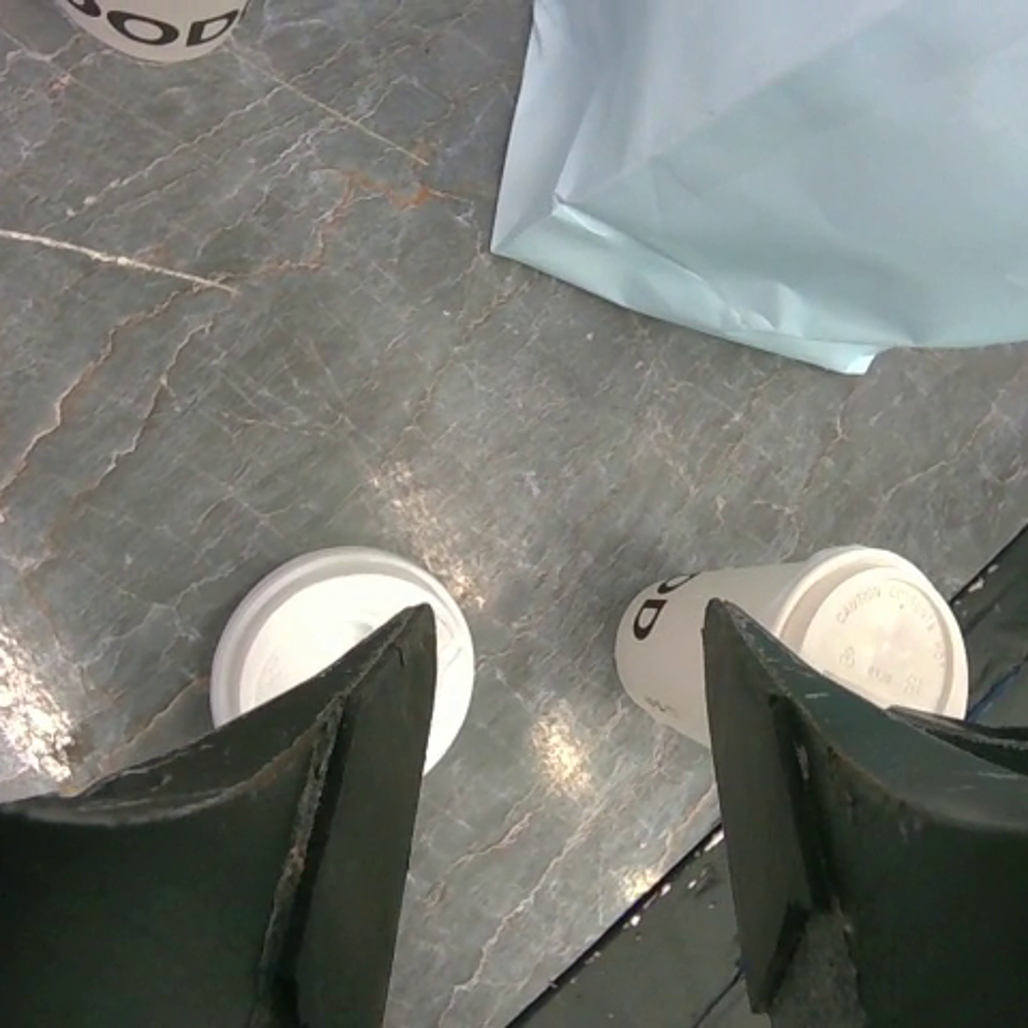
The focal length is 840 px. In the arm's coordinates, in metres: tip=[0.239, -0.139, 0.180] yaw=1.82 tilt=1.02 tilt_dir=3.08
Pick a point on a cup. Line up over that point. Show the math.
Cup: at (857, 611)
Going straight down, the gripper lands at: (358, 596)
Error right in the image ≈ 0.133 m
Error up in the image ≈ -0.004 m
Image right, in the arm's axes = (cos(yaw), sin(yaw)) = (cos(1.82), sin(1.82)) = (-0.247, 0.969)
Image up, in the arm's axes = (-sin(yaw), cos(yaw)) = (-0.969, -0.247)
Move = error right × image right + error up × image up = 0.133 × (-0.247, 0.969) + (-0.004) × (-0.969, -0.247) = (-0.029, 0.130) m
Goal = tip + move = (0.239, -0.139) + (-0.029, 0.130) = (0.210, -0.009) m
Length of the move = √((-0.029)² + 0.130²) = 0.133 m
Lined up already (within 0.02 m)? 0.133 ≥ 0.02, so no
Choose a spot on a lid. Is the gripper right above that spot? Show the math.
Lid: at (330, 598)
Going straight down, the gripper lands at: (358, 596)
Error right in the image ≈ -0.014 m
Error up in the image ≈ 0.001 m
Image right, in the arm's axes = (cos(yaw), sin(yaw)) = (cos(1.82), sin(1.82)) = (-0.247, 0.969)
Image up, in the arm's axes = (-sin(yaw), cos(yaw)) = (-0.969, -0.247)
Move = error right × image right + error up × image up = -0.014 × (-0.247, 0.969) + 0.001 × (-0.969, -0.247) = (0.002, -0.014) m
Goal = tip + move = (0.239, -0.139) + (0.002, -0.014) = (0.241, -0.153) m
Length of the move = √(0.002² + (-0.014)²) = 0.014 m
Lined up (within 0.02 m)? 0.014 < 0.02, so yes
